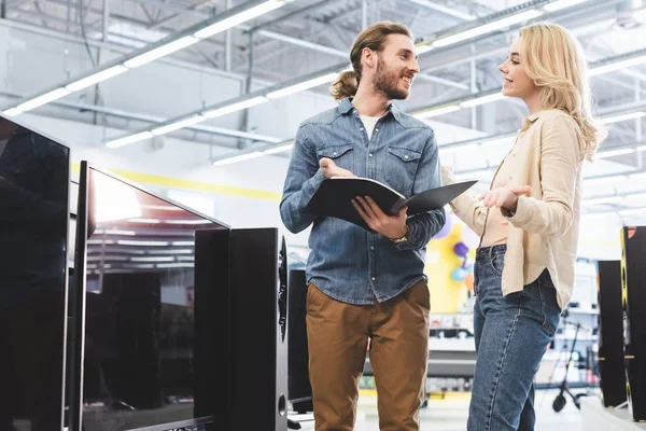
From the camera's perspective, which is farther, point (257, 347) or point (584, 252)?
point (584, 252)

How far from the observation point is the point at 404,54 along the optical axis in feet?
6.99

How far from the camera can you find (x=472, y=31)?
691 cm

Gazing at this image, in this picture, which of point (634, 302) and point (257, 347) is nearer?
point (257, 347)

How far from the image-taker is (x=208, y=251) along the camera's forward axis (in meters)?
2.58

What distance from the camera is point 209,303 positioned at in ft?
8.46

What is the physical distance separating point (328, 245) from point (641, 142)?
10.7m

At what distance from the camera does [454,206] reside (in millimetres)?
2250

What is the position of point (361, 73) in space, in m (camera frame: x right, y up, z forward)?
(0.10, 0.38, 2.21)

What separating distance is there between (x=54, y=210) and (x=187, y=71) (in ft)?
35.4

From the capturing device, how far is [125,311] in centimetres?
196

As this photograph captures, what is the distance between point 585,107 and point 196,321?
1.26m

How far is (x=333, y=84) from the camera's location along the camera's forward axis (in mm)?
2393

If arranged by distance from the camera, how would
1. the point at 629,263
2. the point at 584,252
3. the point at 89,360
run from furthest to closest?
the point at 584,252, the point at 629,263, the point at 89,360

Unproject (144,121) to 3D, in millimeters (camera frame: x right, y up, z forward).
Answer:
(-2560, 1353, 11891)

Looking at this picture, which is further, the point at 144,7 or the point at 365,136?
the point at 144,7

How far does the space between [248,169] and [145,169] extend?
6.10 ft

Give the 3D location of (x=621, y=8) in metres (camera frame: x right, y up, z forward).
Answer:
(3.35, 2.32, 9.27)

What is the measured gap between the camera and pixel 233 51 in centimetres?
1378

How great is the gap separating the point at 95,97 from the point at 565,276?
10163 millimetres

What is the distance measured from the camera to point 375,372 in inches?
78.1

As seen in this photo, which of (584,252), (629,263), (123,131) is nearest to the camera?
(629,263)

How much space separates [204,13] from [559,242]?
10.4m
